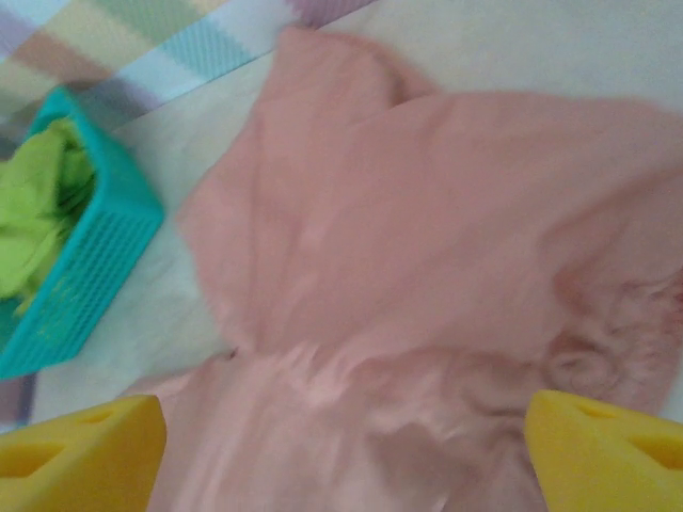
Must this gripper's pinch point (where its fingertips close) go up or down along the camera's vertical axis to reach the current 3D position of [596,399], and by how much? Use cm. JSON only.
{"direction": "down", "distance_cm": 4.4}

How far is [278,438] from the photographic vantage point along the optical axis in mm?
353

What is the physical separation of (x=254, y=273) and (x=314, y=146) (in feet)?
0.458

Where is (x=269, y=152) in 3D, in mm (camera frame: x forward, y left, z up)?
(457, 73, 115)

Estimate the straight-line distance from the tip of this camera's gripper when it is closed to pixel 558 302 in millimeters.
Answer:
192

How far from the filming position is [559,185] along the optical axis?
9.99 inches

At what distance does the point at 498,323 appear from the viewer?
255 millimetres

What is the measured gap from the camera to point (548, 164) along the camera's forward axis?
0.264 metres

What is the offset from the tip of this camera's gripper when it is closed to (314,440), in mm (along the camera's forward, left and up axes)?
(245, 19, -113)

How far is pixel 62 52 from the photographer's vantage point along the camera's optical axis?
50.2 centimetres

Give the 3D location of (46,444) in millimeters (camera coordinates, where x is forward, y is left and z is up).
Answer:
(70, 49, -32)

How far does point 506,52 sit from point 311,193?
0.667 feet

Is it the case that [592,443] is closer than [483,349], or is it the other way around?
[592,443]

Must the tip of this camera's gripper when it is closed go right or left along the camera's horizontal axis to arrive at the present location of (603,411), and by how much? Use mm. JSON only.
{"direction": "right", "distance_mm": 49}

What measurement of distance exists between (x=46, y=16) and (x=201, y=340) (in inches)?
15.28

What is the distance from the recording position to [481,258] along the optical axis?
0.272 meters

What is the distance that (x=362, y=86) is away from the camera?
15.62 inches

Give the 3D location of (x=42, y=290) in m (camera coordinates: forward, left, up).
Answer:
(0.464, 0.329, -0.037)

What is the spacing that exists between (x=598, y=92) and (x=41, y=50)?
1.941 ft

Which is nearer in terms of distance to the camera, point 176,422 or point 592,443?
point 592,443

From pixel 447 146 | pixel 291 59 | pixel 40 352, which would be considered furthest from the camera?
pixel 40 352

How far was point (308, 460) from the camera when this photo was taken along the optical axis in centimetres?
33.5

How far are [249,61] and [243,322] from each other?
1.052ft

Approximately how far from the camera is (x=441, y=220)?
30.3 centimetres

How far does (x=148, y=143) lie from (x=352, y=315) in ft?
1.463

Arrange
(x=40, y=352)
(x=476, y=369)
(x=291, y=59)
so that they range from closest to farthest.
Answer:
1. (x=476, y=369)
2. (x=291, y=59)
3. (x=40, y=352)

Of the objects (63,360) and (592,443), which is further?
(63,360)
